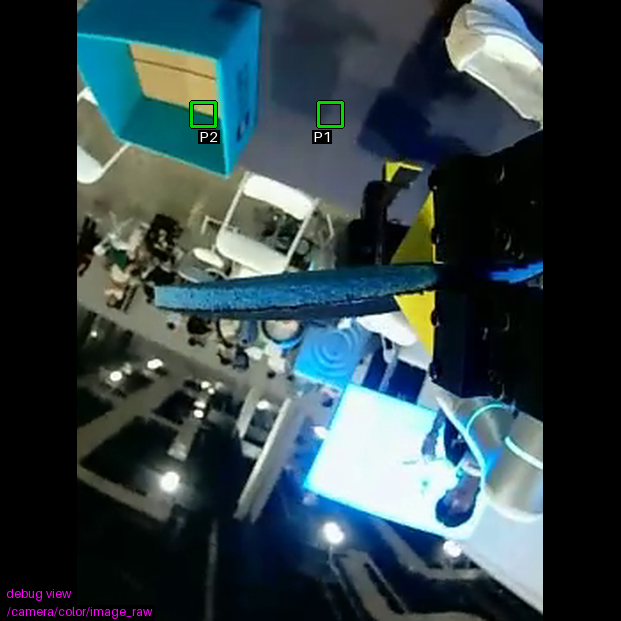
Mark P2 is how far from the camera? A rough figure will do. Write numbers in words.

seven hundred fifty millimetres

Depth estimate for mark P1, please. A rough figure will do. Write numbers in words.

six hundred thirty-eight millimetres

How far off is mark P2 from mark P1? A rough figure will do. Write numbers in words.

three hundred nineteen millimetres

